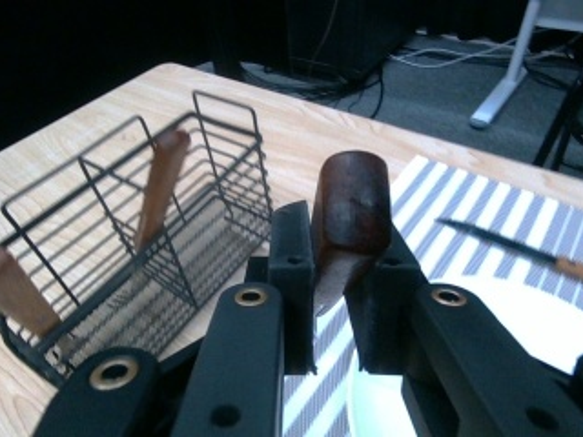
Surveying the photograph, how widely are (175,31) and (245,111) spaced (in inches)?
49.85

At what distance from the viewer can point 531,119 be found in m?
1.529

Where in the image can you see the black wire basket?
(128,237)

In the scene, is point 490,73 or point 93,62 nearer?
point 93,62

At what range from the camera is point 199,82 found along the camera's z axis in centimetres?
65.1

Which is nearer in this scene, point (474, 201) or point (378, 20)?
point (474, 201)

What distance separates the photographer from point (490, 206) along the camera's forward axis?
1.312ft

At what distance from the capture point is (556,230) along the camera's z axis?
371 millimetres

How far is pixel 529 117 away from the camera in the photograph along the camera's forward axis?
154.3 cm

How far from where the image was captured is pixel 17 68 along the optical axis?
1.149 meters

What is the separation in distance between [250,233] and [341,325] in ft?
0.438

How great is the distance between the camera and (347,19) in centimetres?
155.1

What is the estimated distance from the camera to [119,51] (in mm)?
1417

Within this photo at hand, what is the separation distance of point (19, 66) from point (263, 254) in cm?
119.8

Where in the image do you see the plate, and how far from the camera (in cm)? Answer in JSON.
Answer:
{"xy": [540, 335], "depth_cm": 29.5}

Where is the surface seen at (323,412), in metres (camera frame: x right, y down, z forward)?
(0.022, 0.136, 0.278)

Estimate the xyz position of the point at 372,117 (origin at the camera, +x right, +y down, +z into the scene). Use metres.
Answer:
(0.334, -0.416, 1.634)

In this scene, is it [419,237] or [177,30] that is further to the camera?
[177,30]

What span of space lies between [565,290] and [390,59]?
6.216ft

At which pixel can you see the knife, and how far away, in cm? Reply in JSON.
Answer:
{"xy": [558, 261], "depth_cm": 33.7}
